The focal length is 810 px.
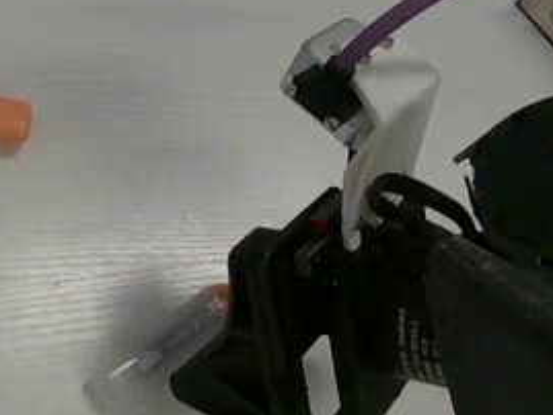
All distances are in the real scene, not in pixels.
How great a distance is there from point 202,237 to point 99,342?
80 millimetres

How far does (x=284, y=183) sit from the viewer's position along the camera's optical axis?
0.46 metres

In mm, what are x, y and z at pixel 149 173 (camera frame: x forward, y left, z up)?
(428, 69, 18)

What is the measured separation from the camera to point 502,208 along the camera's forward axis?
22.1cm

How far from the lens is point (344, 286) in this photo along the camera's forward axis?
0.29 meters

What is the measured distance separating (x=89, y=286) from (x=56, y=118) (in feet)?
0.31

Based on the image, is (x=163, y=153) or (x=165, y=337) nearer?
(x=165, y=337)

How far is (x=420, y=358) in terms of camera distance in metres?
0.30

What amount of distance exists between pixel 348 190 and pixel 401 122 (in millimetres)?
30

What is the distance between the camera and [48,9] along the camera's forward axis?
0.44 metres

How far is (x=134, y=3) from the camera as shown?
0.47m

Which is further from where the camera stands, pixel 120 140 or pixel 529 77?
pixel 529 77

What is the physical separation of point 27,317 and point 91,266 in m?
0.04

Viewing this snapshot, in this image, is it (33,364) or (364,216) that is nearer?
(364,216)

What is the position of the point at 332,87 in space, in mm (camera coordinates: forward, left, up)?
(282, -19, 42)

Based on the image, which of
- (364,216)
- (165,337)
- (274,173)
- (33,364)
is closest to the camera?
(364,216)

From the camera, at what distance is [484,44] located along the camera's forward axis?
22.75 inches

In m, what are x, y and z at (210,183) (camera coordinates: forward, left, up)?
(0.442, 0.037, 0.013)

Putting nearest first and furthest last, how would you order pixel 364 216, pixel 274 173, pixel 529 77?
pixel 364 216 → pixel 274 173 → pixel 529 77

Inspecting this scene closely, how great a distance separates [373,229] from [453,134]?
256 millimetres

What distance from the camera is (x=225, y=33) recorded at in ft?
1.60

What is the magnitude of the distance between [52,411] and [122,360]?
1.59 inches

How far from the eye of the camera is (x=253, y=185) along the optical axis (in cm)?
45.3
